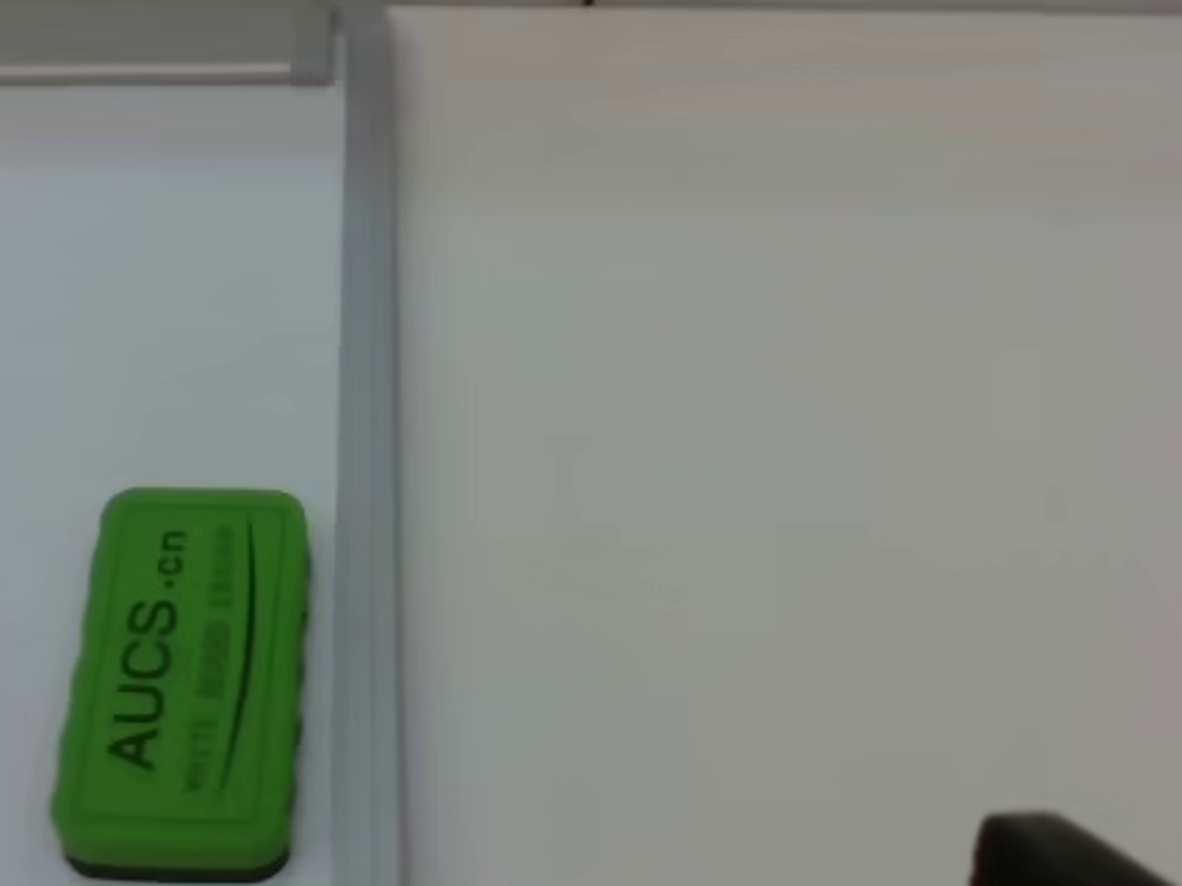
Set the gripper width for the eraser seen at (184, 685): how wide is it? about 0.058 m
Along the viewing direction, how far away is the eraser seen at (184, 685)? about 0.434 m
